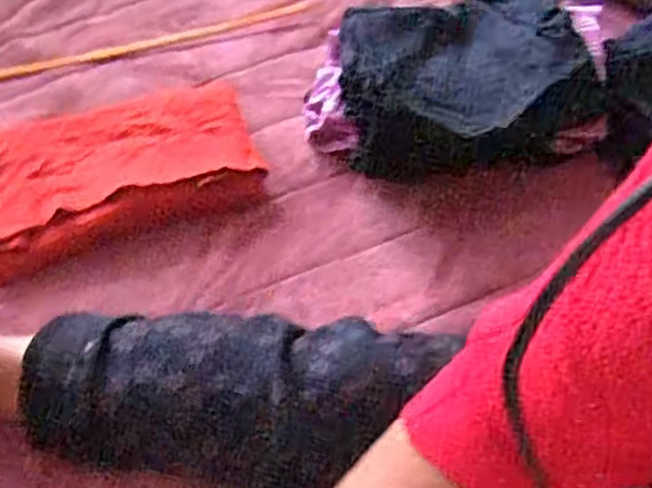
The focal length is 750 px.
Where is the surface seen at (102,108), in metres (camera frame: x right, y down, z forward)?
(-0.259, -0.158, 0.855)

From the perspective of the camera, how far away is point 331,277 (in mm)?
734

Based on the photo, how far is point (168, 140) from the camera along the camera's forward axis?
0.799 metres

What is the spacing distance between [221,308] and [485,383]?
40.3cm

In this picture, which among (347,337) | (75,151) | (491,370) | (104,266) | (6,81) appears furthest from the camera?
(6,81)

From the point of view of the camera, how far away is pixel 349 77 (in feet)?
2.619

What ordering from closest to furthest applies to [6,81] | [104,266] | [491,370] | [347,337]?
1. [491,370]
2. [347,337]
3. [104,266]
4. [6,81]

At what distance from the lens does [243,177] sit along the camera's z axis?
0.773 m

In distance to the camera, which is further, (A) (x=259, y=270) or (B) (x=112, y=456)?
(A) (x=259, y=270)

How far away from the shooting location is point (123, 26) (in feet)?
3.172

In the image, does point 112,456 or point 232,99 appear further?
point 232,99

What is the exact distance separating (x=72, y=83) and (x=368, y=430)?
59.5 cm

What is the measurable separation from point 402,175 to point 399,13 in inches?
7.35

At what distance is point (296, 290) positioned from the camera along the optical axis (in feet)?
2.369

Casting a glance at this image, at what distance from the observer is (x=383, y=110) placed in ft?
2.597

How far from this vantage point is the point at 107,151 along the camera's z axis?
31.36 inches

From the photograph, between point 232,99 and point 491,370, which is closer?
point 491,370

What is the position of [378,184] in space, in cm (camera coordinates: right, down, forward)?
(5.2, -6.1, 79.7)

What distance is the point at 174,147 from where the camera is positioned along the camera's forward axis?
795mm

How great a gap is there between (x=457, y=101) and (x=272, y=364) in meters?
0.367

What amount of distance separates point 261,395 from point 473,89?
0.403 metres

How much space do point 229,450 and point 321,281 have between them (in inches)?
8.54

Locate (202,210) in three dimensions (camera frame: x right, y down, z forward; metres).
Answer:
(-0.124, -0.034, 0.753)
